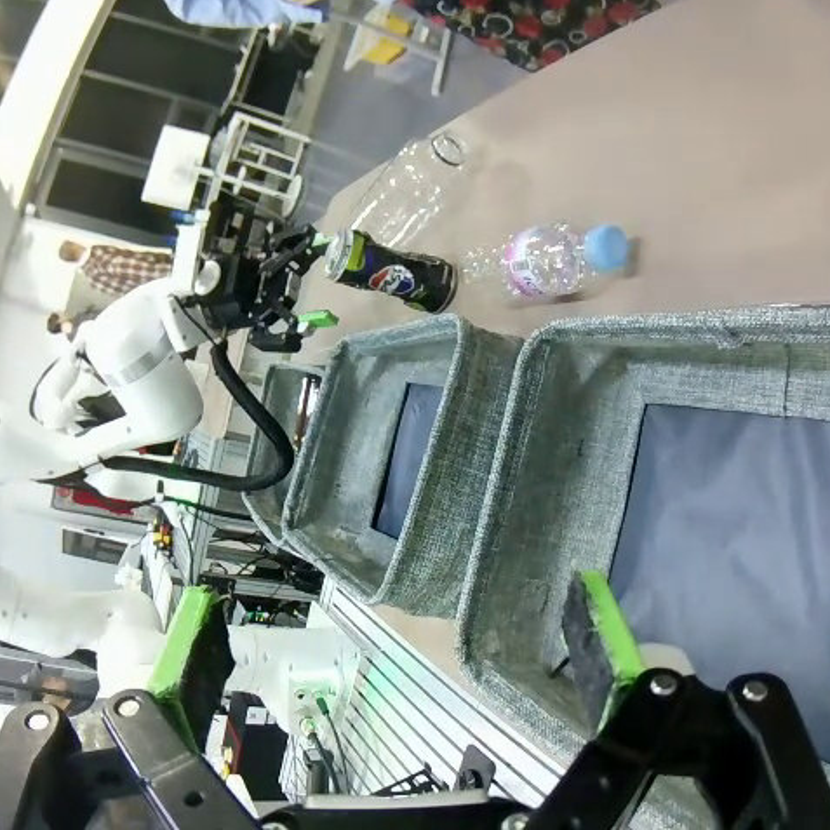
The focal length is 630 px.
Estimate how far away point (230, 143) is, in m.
4.562
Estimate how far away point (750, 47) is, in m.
0.326
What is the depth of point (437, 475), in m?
0.420
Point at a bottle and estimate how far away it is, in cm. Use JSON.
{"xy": [552, 260], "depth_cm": 43.5}
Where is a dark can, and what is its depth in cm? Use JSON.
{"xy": [420, 281], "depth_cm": 64.0}
